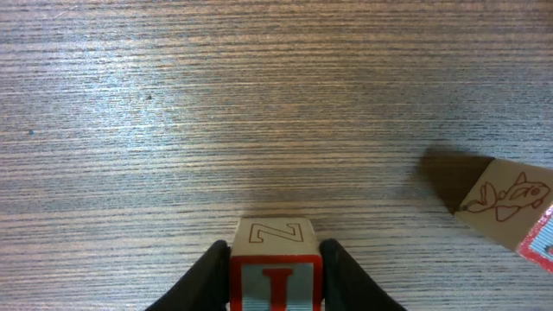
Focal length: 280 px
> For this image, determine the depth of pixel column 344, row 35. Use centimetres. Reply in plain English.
I'd say 10.6 centimetres.
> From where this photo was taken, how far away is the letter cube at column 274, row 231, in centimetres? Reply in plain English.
Looks like 9.7 centimetres.
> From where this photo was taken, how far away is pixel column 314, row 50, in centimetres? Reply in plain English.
It's roughly 10.7 centimetres from the lens.
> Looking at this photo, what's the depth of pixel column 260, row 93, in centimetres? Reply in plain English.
The camera is 10.9 centimetres from pixel column 260, row 93.
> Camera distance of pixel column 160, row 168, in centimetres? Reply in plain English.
It's about 11.4 centimetres away.
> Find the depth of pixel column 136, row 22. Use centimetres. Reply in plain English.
The camera is 10.5 centimetres from pixel column 136, row 22.
